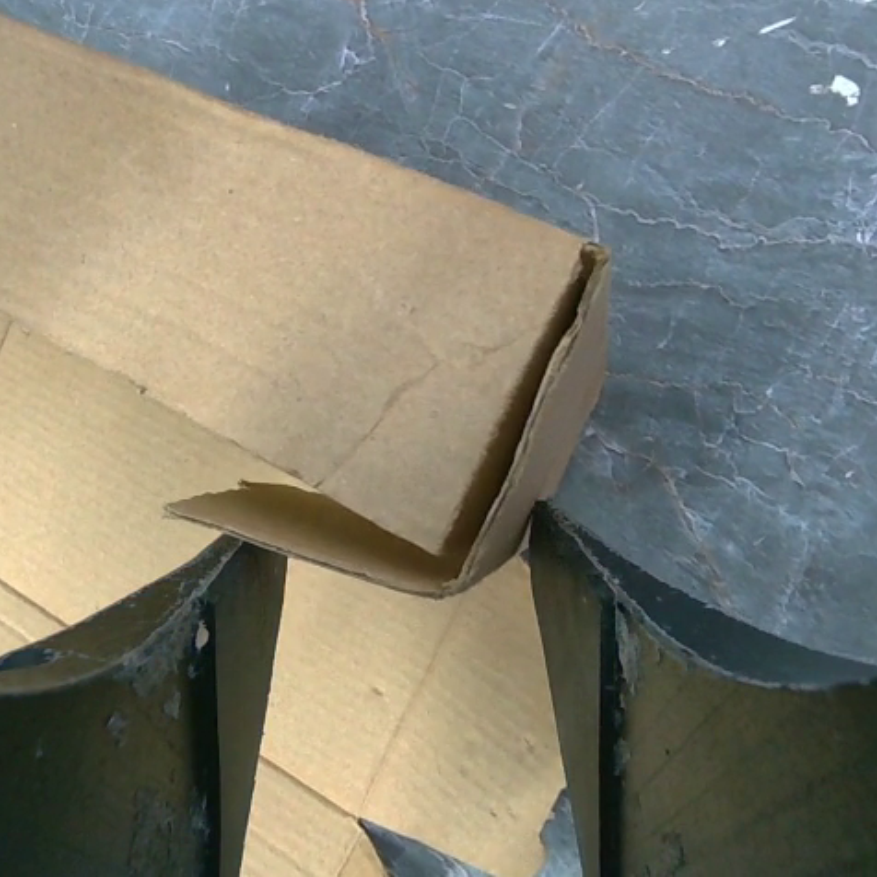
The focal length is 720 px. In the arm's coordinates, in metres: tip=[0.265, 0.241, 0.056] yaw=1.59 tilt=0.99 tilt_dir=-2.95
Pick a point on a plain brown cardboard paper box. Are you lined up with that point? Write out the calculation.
Plain brown cardboard paper box: pixel (168, 297)
Going straight down, the gripper lands at: (405, 524)
Offset right in the picture: about -0.028 m
Offset up in the picture: about 0.038 m
Picture right, in the arm's axes = (cos(yaw), sin(yaw)) = (cos(1.59), sin(1.59)) = (-0.019, 1.000)
Picture up, in the arm's axes = (-sin(yaw), cos(yaw)) = (-1.000, -0.019)
Move = offset right * picture right + offset up * picture up = -0.028 * (-0.019, 1.000) + 0.038 * (-1.000, -0.019) = (-0.037, -0.029) m
New position = tip + move = (0.265, 0.241) + (-0.037, -0.029) = (0.228, 0.212) m
Distance to move = sqrt((-0.037)^2 + (-0.029)^2) = 0.047 m
Lined up (within 0.02 m)? 0.047 >= 0.02, so no
